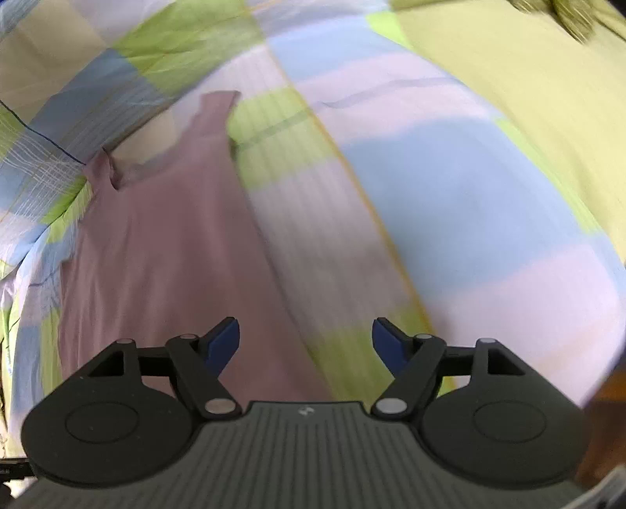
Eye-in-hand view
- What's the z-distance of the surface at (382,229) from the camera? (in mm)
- Its depth is about 208 mm.
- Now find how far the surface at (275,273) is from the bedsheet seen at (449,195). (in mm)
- My estimate is 146 mm.
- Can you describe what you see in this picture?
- A mauve sleeveless top lies on a rumpled checked cover in blue, green and pale pink, with a plain yellow-green fabric surface beyond it and my open gripper in the foreground.
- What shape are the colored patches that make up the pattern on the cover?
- They are rectangular blocks, like a checked pattern.
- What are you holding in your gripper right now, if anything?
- Nothing, the gripper is empty.
